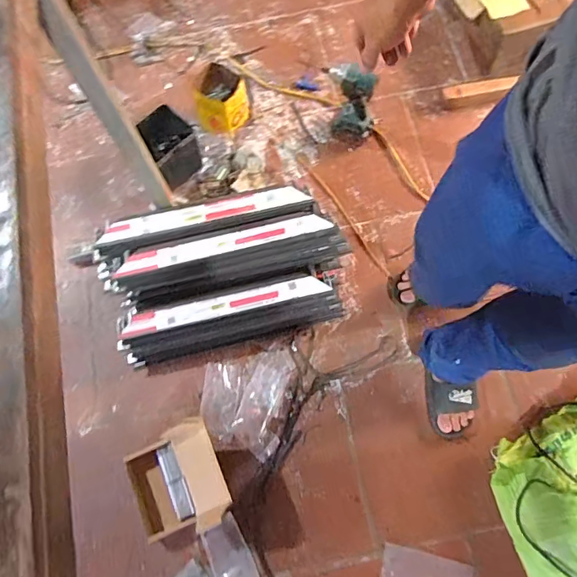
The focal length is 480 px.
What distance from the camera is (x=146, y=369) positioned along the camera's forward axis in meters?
1.231

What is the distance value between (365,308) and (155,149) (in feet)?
2.482

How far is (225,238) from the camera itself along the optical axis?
1.121 m

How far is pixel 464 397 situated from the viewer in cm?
111.2

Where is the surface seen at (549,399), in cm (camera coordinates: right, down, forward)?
(60.7, 25.7, 111.1)

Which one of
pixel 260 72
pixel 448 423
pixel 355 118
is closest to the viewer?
pixel 448 423

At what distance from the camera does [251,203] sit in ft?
3.736

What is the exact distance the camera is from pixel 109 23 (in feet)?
5.297

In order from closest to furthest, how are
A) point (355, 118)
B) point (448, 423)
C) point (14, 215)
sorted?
point (14, 215) < point (448, 423) < point (355, 118)

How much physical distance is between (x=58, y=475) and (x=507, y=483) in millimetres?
987

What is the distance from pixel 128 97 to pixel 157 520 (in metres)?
1.224

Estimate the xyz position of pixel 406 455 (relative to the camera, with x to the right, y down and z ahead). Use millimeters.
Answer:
(287, 404, 1159)

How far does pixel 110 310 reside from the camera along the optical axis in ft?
4.309

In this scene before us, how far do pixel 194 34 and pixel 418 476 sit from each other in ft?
4.929

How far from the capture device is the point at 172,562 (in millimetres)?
1138

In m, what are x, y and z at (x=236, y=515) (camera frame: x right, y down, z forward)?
(-0.120, 0.526, 1.110)

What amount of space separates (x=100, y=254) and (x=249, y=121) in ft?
2.036

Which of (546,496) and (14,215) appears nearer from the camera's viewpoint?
(14,215)

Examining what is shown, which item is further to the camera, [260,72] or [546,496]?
[260,72]

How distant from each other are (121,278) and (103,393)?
1.148ft

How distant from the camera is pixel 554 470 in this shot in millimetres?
1014

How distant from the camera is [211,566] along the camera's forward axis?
1.074 metres

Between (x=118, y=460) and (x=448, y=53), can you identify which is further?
(x=448, y=53)
